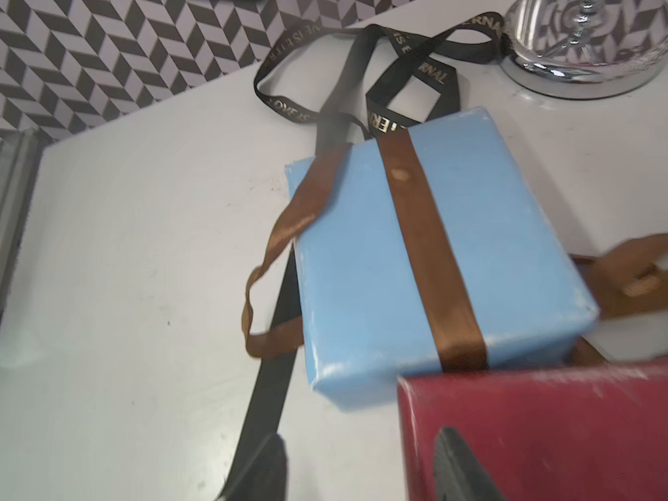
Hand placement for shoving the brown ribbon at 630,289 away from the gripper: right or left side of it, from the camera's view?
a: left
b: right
a
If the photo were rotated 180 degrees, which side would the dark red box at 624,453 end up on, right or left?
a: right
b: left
b
